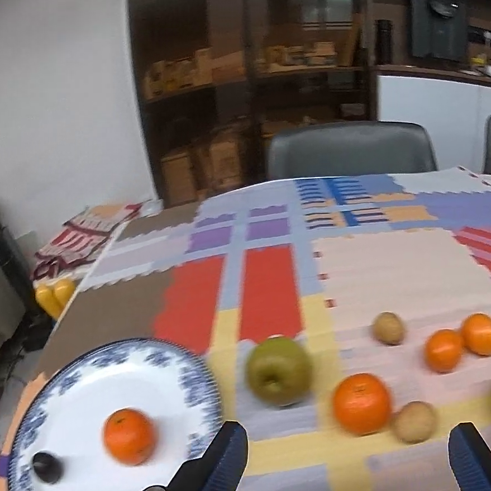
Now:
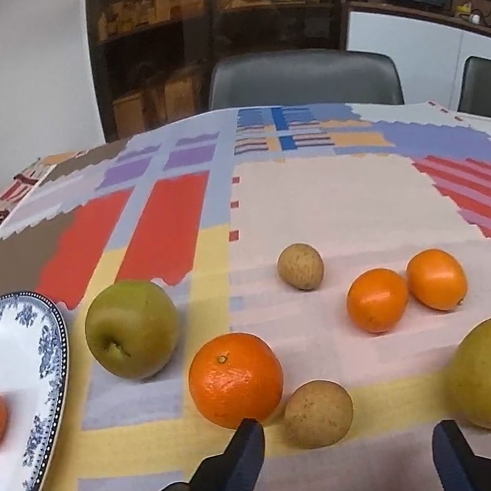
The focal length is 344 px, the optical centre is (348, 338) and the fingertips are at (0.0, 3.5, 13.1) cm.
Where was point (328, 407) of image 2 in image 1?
[423, 418]
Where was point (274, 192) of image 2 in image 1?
[351, 266]
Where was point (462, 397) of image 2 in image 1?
out of view
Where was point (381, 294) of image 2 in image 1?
[446, 346]
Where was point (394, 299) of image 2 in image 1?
[455, 349]
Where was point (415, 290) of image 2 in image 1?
[467, 343]
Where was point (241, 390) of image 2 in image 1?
[372, 408]
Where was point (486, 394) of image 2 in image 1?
out of view
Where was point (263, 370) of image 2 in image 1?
[384, 396]
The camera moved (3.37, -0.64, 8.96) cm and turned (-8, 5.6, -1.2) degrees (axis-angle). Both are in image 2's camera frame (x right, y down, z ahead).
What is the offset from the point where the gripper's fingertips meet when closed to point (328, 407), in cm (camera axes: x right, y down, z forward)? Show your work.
Match in image 1: (423, 418)
Lens distortion: too large to triangulate
Depth by eye ≈ 12.9 cm
Right of the camera = (x - centre x) · depth / focal length = (328 - 348) · 12.9 / 344 = -0.8 cm
Down from the camera = (y - centre y) · depth / focal length = (407 - 338) · 12.9 / 344 = 2.6 cm
From the fingertips = (right, down, depth) - fingertips = (-0.8, 2.6, 12.9) - (0.0, 3.5, 13.1) = (-0.8, -0.9, -0.2) cm
Would closing now pinch that exact spot? yes
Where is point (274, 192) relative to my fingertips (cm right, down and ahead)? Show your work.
Match in image 1: (351, 266)
Lens distortion: too large to triangulate
Depth by eye ≈ 27.3 cm
Right of the camera ≈ -6.3 cm
Down from the camera ≈ -12.6 cm
From the fingertips = (right, down, depth) - fingertips = (-6.3, -12.6, 27.3) - (0.0, 3.5, 13.1) = (-6.3, -16.1, 14.2) cm
Would closing now pinch that exact spot? no
